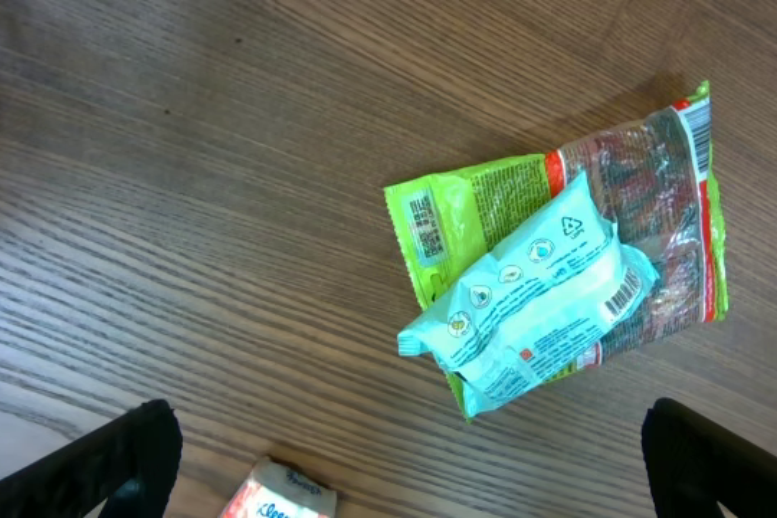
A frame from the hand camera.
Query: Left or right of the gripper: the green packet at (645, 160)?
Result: right
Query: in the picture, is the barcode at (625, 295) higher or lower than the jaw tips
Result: higher
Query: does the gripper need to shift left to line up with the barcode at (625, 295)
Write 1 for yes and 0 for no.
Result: 0
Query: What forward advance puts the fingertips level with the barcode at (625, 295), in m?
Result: approximately 0.128m
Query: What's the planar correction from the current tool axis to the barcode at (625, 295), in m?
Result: right 0.104m, down 0.044m
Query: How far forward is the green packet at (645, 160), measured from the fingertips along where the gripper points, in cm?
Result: approximately 16.2cm
